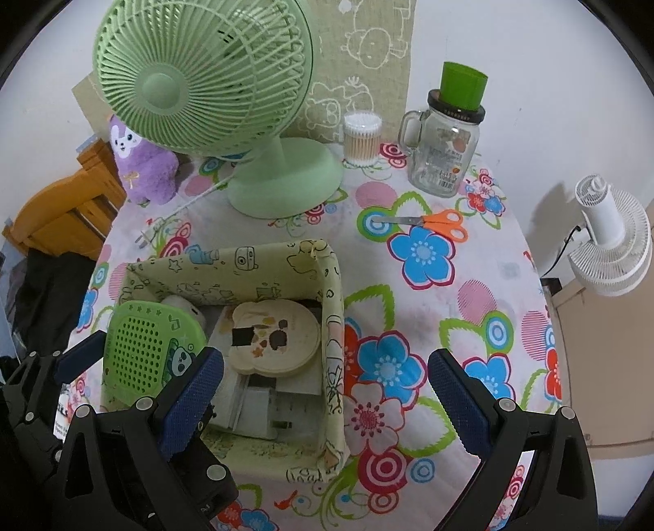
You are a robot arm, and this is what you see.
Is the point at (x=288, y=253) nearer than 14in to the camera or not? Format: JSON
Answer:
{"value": true}
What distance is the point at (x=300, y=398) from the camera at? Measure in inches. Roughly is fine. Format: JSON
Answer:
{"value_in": 8}
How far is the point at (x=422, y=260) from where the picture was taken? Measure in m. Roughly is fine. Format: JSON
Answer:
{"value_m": 0.28}
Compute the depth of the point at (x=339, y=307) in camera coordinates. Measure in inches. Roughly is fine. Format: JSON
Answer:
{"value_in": 6}
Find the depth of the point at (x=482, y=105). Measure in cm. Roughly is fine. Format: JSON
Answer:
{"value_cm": 29}
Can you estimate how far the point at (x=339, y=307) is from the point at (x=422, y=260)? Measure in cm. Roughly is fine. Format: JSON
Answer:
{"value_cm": 16}
